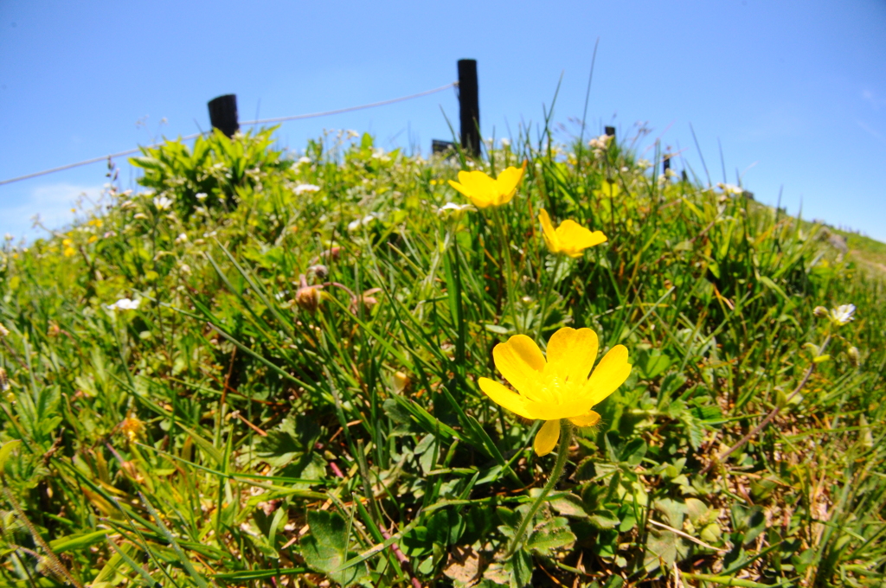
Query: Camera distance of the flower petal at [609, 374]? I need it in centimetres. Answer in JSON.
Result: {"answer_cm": 9.4}
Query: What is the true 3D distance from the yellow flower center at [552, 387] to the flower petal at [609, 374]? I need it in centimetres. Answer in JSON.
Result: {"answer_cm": 1.0}
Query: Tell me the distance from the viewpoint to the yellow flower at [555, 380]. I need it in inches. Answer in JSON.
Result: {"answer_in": 4.0}
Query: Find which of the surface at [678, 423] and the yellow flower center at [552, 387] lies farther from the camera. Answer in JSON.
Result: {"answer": "surface at [678, 423]"}
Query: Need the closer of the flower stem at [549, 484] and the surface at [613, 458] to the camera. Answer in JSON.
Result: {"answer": "flower stem at [549, 484]"}
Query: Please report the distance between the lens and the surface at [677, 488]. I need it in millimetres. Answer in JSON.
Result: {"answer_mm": 135}
